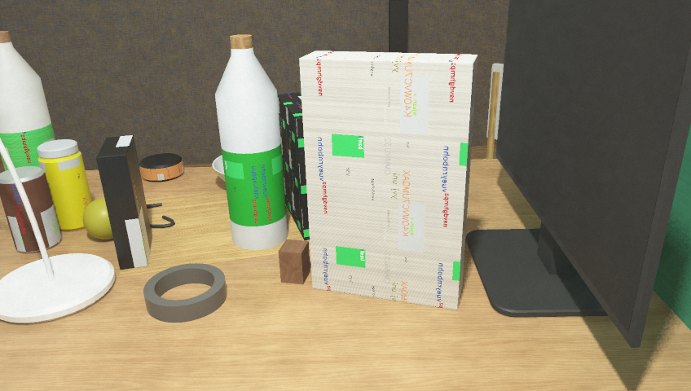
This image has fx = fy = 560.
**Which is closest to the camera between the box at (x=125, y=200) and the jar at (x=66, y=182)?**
The box

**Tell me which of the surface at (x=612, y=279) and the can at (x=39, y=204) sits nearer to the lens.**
The surface at (x=612, y=279)

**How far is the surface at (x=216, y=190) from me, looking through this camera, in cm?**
About 107.6 cm

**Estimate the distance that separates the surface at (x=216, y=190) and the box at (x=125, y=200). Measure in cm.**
About 31.3 cm

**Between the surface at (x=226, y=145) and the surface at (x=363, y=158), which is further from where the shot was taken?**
The surface at (x=226, y=145)

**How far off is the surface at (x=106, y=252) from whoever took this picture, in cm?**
About 85.8 cm

